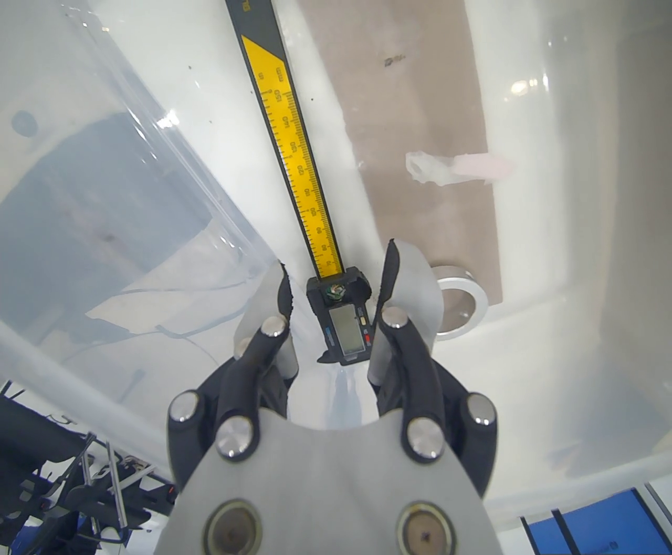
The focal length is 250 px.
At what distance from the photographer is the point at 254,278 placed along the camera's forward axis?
156 millimetres

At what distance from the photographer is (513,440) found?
0.878ft

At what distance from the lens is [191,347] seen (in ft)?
0.637

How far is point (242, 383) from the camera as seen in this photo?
0.069 metres

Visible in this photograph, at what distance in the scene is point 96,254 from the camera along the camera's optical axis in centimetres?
14.8

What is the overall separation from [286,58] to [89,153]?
0.109 metres

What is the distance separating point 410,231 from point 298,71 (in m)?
0.089

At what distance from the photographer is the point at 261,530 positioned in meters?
0.044

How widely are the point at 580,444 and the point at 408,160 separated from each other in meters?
0.409

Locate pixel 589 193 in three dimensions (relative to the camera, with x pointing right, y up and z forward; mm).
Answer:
(131, 38, 122)

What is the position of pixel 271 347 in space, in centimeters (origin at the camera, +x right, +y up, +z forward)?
(-2.0, -2.6, 8.1)

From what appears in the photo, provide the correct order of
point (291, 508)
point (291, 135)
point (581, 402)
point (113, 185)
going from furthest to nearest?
1. point (581, 402)
2. point (113, 185)
3. point (291, 135)
4. point (291, 508)

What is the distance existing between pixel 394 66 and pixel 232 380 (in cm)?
12.6

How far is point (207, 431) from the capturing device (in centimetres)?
6.4

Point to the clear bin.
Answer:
(130, 157)

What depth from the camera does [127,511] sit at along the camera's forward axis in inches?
53.95

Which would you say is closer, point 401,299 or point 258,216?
point 401,299

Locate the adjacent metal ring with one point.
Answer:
(461, 308)
